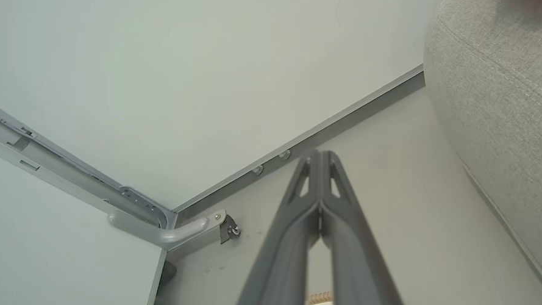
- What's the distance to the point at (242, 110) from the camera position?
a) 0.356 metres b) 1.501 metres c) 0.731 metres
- c
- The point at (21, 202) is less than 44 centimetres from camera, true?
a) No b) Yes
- a
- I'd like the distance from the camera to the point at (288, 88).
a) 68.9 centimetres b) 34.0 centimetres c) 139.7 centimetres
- a
